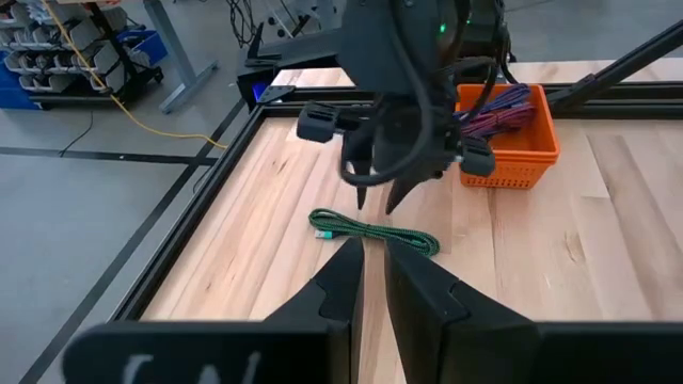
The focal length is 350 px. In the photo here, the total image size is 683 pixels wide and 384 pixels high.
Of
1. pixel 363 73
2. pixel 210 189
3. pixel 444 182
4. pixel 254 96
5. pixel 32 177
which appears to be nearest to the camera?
pixel 363 73

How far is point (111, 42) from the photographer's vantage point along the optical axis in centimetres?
264.7

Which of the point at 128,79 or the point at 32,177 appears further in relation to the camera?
the point at 128,79

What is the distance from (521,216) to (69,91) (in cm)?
366.0

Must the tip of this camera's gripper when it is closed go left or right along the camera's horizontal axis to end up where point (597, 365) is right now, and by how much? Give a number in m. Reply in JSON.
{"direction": "right", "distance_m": 0.017}

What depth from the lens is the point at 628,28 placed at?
261.2 centimetres

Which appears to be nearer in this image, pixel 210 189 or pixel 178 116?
pixel 210 189

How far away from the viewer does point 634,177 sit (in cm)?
43.4

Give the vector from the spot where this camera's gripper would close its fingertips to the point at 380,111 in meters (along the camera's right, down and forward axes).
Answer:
(0.018, -0.085, 0.164)

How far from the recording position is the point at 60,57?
2.625m

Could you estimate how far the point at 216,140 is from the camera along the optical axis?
2.298 meters

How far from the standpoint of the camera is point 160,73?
312.0 centimetres

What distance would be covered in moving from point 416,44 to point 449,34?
0.036 meters

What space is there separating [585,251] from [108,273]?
1900 millimetres

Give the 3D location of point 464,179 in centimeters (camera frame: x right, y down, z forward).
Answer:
(15.9, -2.0, 45.6)

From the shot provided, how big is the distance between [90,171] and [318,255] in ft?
8.119

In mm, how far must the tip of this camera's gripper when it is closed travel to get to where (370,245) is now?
315

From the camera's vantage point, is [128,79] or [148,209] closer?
[148,209]

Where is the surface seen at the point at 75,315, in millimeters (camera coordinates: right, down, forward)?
(-1177, 525, 1492)

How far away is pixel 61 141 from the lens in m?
2.584

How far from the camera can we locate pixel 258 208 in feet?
1.619

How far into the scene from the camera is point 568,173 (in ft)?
1.491

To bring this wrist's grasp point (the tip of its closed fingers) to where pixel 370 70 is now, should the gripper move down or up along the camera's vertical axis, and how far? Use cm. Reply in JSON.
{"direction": "up", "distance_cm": 9.6}

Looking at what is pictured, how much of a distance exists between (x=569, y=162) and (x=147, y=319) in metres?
0.569

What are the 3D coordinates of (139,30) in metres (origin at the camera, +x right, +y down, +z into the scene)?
(-1.973, -1.584, 3.285)

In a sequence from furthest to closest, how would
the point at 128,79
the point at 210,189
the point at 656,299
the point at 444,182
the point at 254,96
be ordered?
1. the point at 128,79
2. the point at 254,96
3. the point at 210,189
4. the point at 444,182
5. the point at 656,299

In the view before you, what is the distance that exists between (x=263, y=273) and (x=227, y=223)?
108 mm
